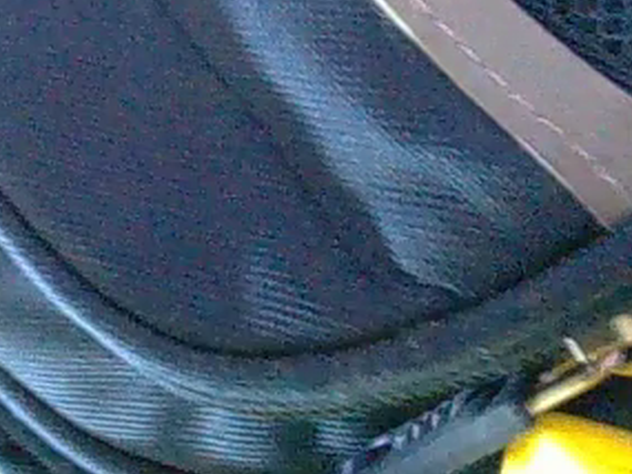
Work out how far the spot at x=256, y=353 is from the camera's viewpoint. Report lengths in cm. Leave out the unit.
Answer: 9.2
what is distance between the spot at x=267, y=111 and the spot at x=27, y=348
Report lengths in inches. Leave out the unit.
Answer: 2.1
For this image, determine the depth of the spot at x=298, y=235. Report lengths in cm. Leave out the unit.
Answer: 9.2
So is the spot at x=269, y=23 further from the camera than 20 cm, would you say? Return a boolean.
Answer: False
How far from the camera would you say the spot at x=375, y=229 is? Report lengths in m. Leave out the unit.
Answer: 0.088
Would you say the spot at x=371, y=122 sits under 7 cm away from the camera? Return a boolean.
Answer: False
